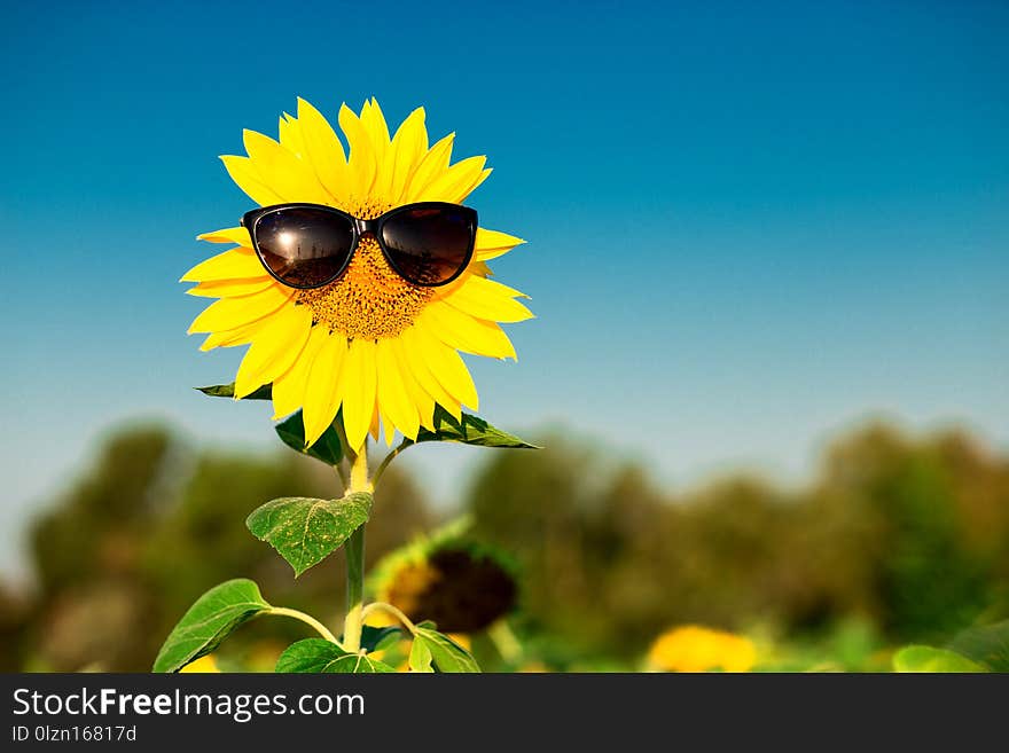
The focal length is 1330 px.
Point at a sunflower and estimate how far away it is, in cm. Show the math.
Position in the image: (368, 302)
Edge pixels: (306, 102), (389, 442)
Apparent span = √((389 − 306)² + (442 − 102)²) = 350 px
Physical span ≈ 22.1 cm
Distance = focal length × physical span / apparent span = 1330 × 22.1 / 350 = 84.0 cm
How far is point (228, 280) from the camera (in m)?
0.834
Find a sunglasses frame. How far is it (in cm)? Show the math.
Position in the image: (360, 232)
Edge pixels: (250, 234), (475, 238)
Apparent span = √((475 − 250)² + (238 − 234)²) = 225 px
Physical span ≈ 14.3 cm
Distance = focal length × physical span / apparent span = 1330 × 14.3 / 225 = 84.5 cm
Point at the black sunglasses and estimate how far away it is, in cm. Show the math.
Position in the image: (338, 236)
Edge pixels: (253, 241), (474, 241)
Apparent span = 474 − 253 = 221 px
Physical span ≈ 13.8 cm
Distance = focal length × physical span / apparent span = 1330 × 13.8 / 221 = 83.0 cm
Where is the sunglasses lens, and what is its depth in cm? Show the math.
Position in the image: (304, 244)
Edge pixels: (256, 241), (350, 249)
Apparent span = √((350 − 256)² + (249 − 241)²) = 94 px
Physical span ≈ 5.8 cm
Distance = focal length × physical span / apparent span = 1330 × 5.8 / 94 = 82.1 cm
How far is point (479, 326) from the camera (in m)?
0.854
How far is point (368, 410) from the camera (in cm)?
82.8
